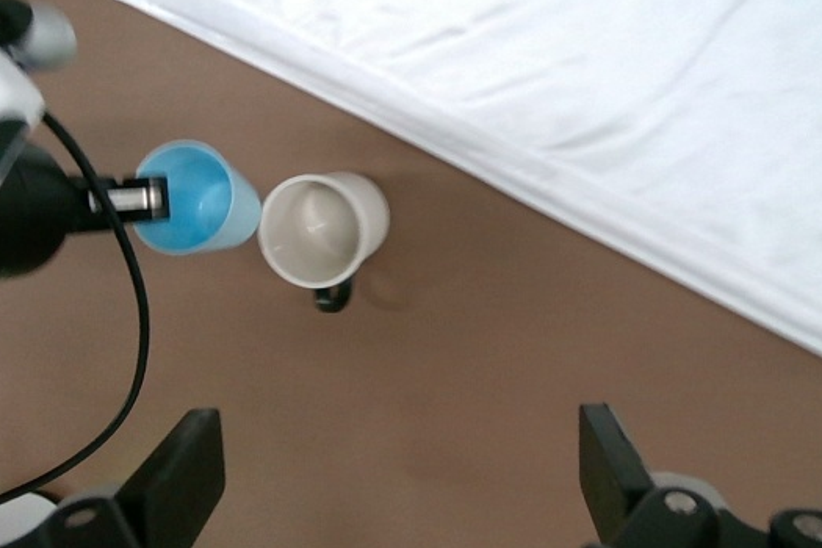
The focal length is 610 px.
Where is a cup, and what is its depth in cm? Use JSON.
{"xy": [323, 223], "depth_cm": 55.0}
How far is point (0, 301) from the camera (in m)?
0.67
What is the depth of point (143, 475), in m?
0.12
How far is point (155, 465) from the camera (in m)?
0.12
